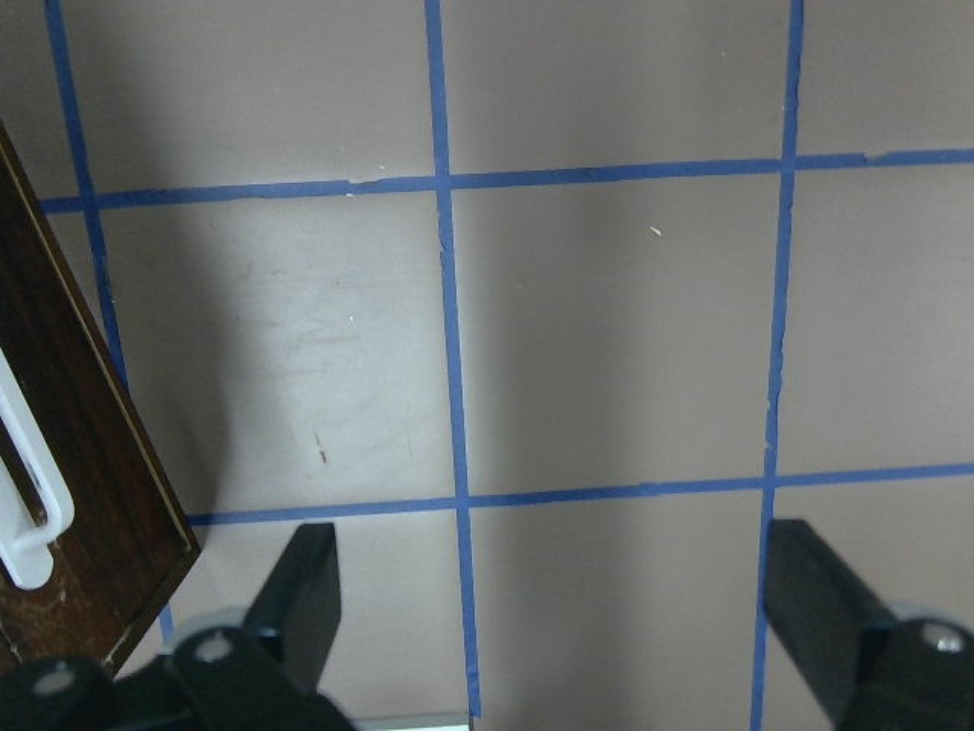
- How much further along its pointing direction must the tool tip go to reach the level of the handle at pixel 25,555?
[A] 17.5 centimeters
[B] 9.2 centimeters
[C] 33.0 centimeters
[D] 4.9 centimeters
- [A] 17.5 centimeters
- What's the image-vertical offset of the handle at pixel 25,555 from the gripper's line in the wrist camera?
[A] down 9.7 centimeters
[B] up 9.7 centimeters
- [A] down 9.7 centimeters
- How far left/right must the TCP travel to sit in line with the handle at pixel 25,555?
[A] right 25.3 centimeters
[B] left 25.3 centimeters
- [B] left 25.3 centimeters
